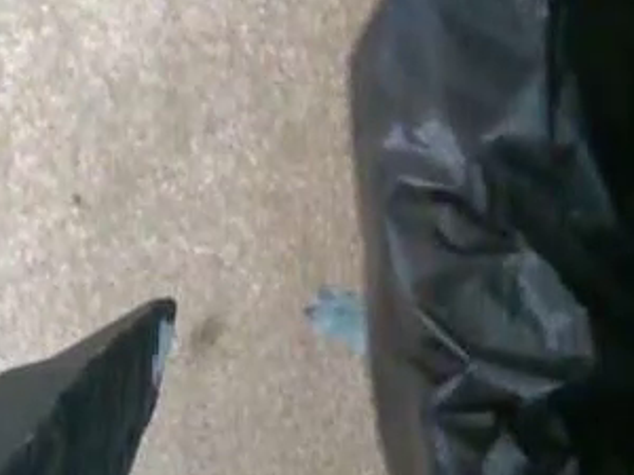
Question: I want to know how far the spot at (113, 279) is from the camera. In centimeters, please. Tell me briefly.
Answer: Estimated at 37.7cm.

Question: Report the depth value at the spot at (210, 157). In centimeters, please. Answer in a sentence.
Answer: It's roughly 38.8cm from the lens.

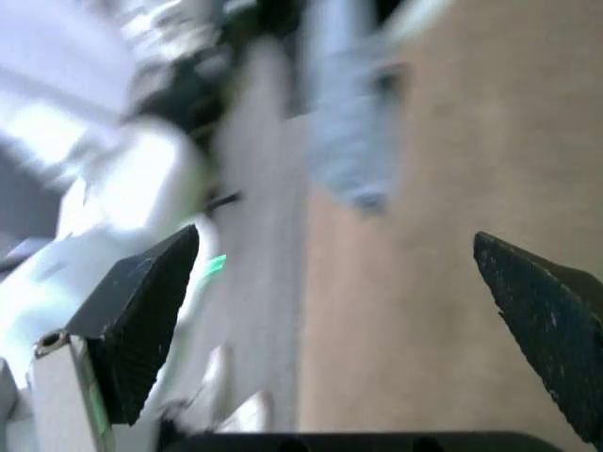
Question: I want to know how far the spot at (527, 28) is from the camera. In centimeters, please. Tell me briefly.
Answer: Estimated at 46.4cm.

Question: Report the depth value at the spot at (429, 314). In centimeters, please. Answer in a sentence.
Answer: It's roughly 50.4cm from the lens.

